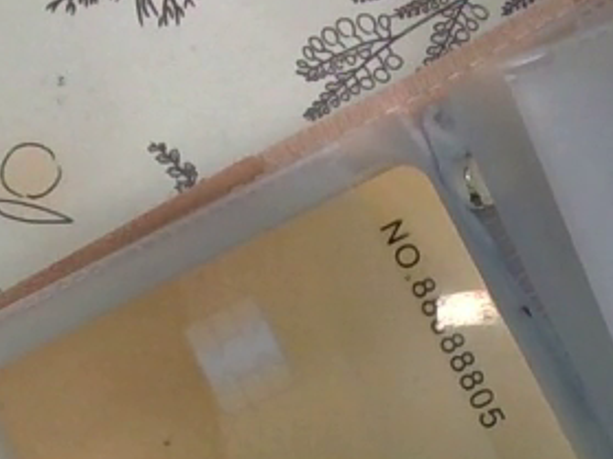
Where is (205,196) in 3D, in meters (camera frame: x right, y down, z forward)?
(-0.012, -0.004, 0.105)

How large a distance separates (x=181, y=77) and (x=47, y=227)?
0.98 inches

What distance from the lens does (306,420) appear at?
92mm

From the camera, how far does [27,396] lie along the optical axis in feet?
0.31

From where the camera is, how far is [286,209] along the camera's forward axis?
10.0cm

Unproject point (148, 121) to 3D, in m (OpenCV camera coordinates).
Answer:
(-0.020, -0.013, 0.107)

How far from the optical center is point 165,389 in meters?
0.09

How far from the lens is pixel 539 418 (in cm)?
9.3

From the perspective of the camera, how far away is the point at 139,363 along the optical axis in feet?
0.30

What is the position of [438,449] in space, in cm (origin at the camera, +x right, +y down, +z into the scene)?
(1.4, 2.4, 9.2)

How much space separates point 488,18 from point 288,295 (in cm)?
4.5

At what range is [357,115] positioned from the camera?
107 millimetres

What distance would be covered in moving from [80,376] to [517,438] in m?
0.05

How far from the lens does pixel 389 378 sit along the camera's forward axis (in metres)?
0.09

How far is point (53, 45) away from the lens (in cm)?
10.9

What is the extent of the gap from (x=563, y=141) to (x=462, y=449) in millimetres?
37

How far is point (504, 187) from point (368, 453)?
0.04 metres
